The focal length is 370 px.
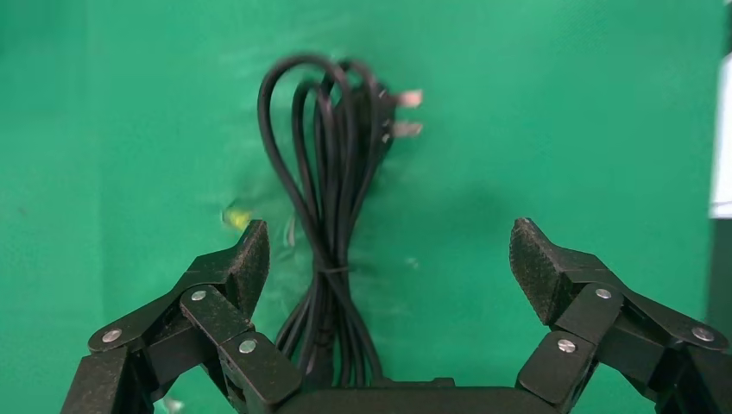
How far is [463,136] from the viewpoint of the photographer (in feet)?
0.608

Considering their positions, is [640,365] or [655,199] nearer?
[640,365]

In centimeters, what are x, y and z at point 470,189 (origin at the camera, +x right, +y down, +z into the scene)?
(5.6, -0.9, 18.8)

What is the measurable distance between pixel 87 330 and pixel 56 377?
4.1cm

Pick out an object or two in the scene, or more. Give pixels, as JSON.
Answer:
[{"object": "data cable", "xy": [333, 215]}]

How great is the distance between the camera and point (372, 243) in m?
0.203

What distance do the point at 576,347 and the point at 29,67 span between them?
0.298 meters

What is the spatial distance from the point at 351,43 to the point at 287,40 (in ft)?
0.113

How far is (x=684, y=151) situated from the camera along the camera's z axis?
170 mm

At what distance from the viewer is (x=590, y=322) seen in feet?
0.299

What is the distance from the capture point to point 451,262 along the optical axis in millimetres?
197

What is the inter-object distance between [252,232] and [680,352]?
12.9cm

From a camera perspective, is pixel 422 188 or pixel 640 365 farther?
pixel 422 188

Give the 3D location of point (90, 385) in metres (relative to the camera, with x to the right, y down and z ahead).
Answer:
(-0.055, 0.036, 0.077)

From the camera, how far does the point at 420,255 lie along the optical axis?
0.199 m

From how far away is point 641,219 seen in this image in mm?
178

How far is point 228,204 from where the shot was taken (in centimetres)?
21.5
